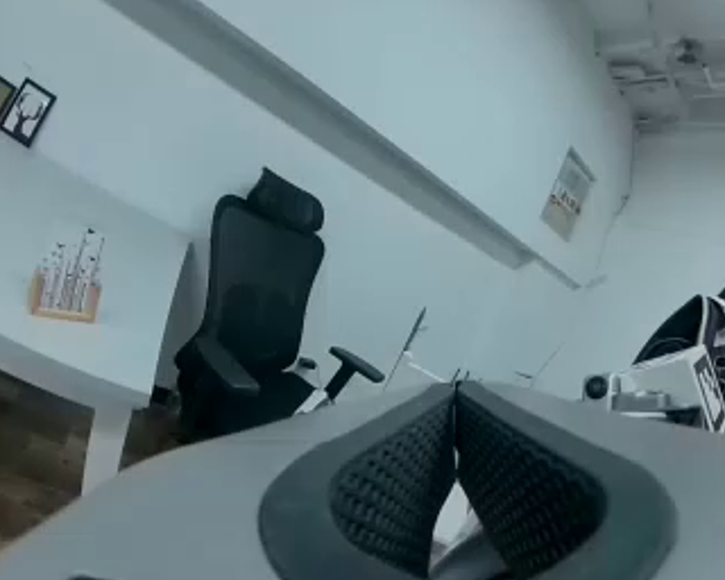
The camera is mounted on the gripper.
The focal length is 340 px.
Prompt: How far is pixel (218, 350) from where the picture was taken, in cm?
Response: Close to 90 centimetres.

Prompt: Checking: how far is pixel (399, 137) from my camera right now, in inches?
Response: Estimated at 51 inches.

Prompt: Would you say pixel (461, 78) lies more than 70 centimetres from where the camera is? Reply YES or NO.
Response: YES

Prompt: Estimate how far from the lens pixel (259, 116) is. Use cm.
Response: 122 centimetres.

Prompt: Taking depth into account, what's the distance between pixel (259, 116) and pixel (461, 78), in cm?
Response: My estimate is 89 centimetres.

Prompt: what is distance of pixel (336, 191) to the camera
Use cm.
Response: It's roughly 143 centimetres from the lens.

